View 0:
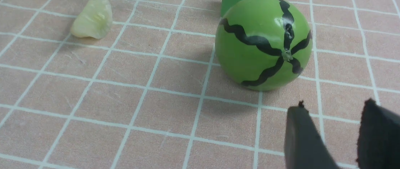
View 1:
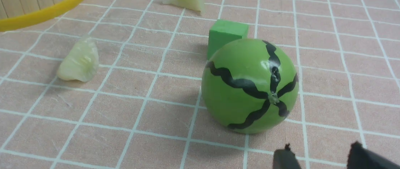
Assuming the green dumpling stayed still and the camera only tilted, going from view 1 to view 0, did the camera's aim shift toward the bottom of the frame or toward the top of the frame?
toward the bottom of the frame
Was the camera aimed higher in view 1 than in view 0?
yes
